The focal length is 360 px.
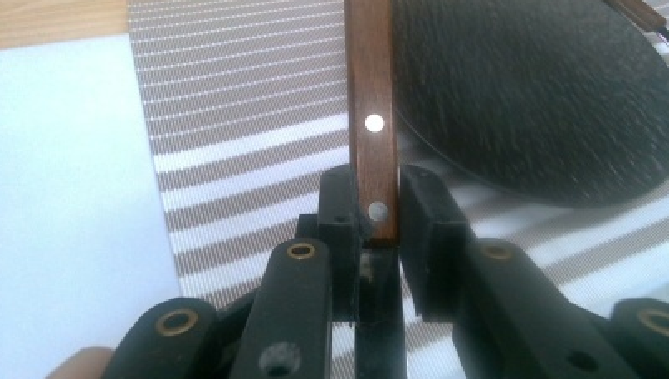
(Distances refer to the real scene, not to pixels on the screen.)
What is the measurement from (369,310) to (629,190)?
0.187 meters

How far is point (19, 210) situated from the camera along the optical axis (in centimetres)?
16.8

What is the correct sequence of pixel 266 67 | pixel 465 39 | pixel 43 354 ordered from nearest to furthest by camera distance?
pixel 43 354 → pixel 266 67 → pixel 465 39

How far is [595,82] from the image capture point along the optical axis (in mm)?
242

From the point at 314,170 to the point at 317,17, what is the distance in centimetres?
12.8

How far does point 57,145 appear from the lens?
18.5 centimetres

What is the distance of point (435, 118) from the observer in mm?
204

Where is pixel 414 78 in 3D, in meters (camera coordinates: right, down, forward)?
(0.049, -0.067, 0.219)

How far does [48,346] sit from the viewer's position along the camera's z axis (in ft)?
0.473

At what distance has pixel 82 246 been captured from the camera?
16.3cm

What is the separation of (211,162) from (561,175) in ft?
0.635

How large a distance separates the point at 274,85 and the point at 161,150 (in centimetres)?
7.6

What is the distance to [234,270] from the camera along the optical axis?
167 millimetres

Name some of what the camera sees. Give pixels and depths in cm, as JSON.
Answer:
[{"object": "riveted brown handle", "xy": [372, 100], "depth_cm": 10.2}, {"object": "plate", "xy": [537, 83], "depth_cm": 24.0}]

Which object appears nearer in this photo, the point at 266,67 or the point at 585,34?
the point at 266,67

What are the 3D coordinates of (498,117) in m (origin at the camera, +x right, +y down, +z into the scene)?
(0.102, -0.045, 0.221)

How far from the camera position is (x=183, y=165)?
188mm

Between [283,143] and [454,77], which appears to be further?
[454,77]
